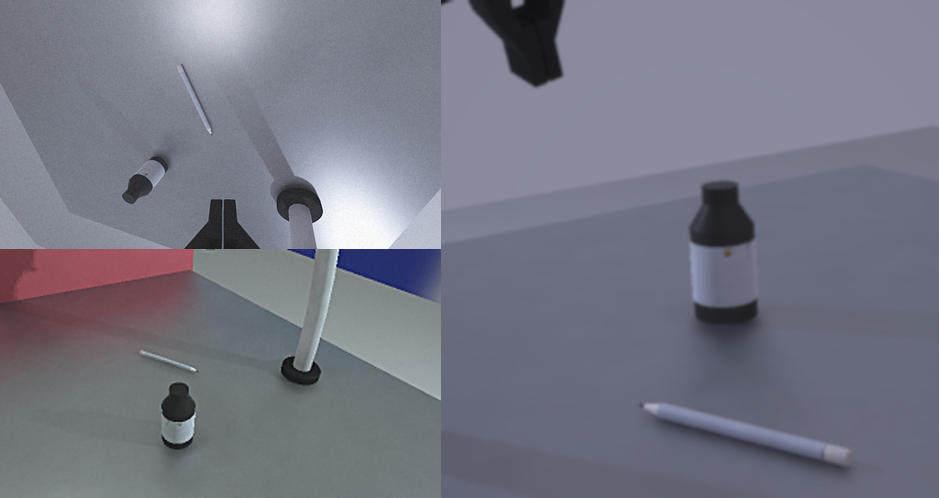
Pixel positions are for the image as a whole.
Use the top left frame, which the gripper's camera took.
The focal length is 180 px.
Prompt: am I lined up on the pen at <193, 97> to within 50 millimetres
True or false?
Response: False.

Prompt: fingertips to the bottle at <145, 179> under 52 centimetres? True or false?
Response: True.

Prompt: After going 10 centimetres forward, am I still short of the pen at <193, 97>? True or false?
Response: True.

